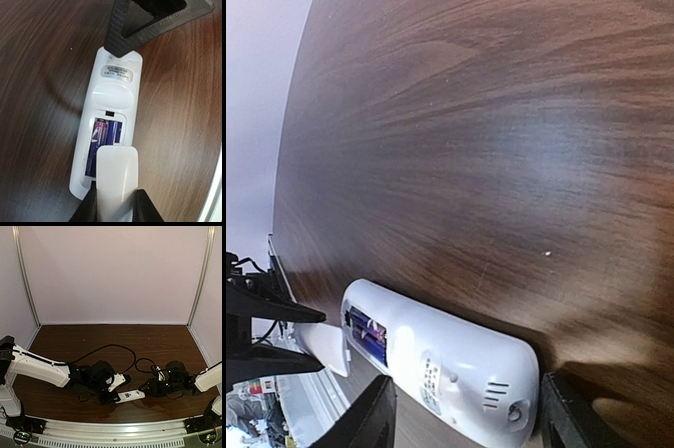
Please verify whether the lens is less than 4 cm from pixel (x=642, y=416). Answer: No
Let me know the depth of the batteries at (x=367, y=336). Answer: 14.6 cm
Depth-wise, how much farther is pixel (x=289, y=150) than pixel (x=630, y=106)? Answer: 41.7 cm
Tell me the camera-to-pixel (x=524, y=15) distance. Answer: 10.3 cm
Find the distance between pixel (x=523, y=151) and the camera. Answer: 10.5 cm
